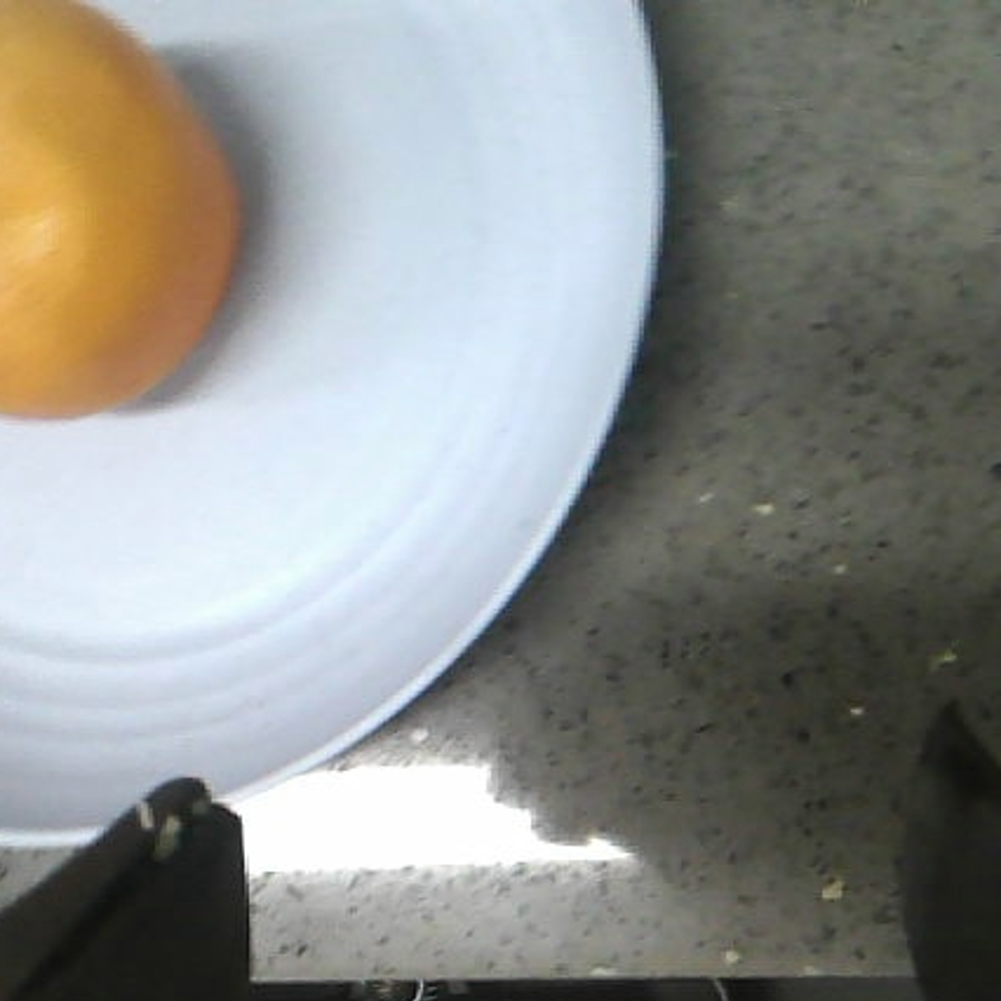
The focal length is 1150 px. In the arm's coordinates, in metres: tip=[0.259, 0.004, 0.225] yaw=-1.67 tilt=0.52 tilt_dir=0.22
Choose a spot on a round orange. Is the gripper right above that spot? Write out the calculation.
Round orange: pixel (19, 210)
Where the gripper would land: (671, 773)
Gap right in the picture ≈ -0.097 m
Gap up in the picture ≈ 0.097 m
Picture right, in the arm's axes = (cos(yaw), sin(yaw)) = (cos(-1.67), sin(-1.67)) = (-0.099, -0.995)
Picture up, in the arm's axes = (-sin(yaw), cos(yaw)) = (0.995, -0.099)
Move = gap right × picture right + gap up × picture up = -0.097 × (-0.099, -0.995) + 0.097 × (0.995, -0.099) = (0.106, 0.087) m
Target = tip + move = (0.259, 0.004) + (0.106, 0.087) = (0.365, 0.091) m
Length of the move = √(0.106² + 0.087²) = 0.137 m
Lined up (within 0.02 m)? 0.137 ≥ 0.02, so no
